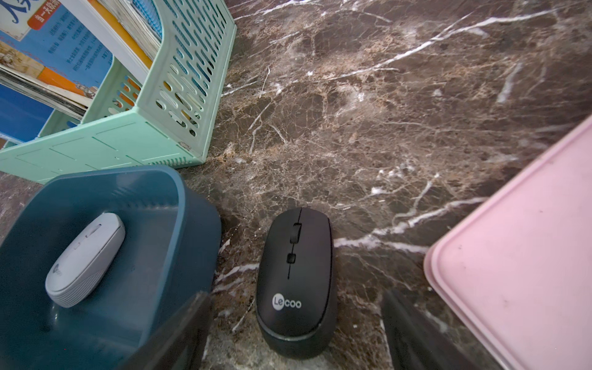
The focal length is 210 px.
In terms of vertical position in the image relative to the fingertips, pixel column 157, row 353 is further down.
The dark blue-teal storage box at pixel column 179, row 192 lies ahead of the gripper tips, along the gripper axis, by 7.7 centimetres.
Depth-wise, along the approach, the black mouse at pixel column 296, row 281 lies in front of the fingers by 3.6 centimetres.
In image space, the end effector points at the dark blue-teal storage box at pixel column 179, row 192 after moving up.
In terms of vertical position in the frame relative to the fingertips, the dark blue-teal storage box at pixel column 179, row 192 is further up.
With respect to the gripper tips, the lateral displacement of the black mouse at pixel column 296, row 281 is 0.1 centimetres right.
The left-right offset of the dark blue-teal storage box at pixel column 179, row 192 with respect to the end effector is 8.9 centimetres left.
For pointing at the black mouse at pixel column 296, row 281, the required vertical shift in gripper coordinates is down.
